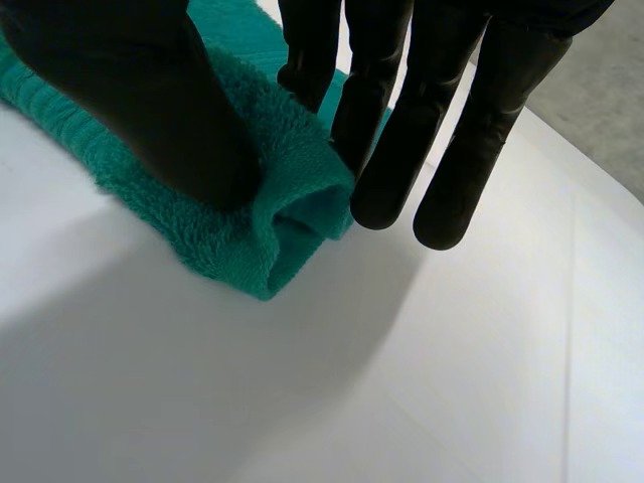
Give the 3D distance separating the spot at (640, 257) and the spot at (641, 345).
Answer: About 14.8 cm
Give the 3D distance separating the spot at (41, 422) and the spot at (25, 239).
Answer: About 4.6 cm
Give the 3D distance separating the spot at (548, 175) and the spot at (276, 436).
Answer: About 36.1 cm
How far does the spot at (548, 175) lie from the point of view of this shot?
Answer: About 36.5 cm
